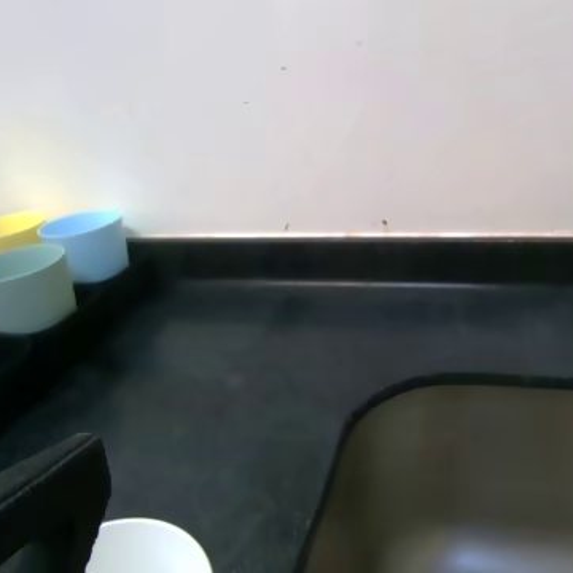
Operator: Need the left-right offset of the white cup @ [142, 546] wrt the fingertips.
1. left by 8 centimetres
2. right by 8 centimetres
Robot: 1.
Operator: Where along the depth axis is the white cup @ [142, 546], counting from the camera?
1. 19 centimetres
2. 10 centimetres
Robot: 1.
